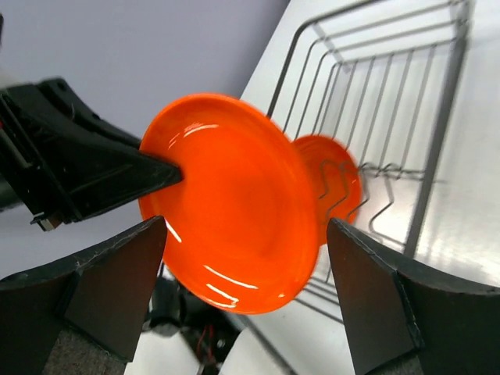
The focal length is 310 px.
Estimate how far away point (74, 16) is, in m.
0.573
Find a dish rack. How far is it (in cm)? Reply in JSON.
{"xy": [370, 74], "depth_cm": 50.4}
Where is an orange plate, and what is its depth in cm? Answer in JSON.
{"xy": [240, 214], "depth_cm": 22.4}
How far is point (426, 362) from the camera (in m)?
0.066
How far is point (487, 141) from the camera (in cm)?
35.4
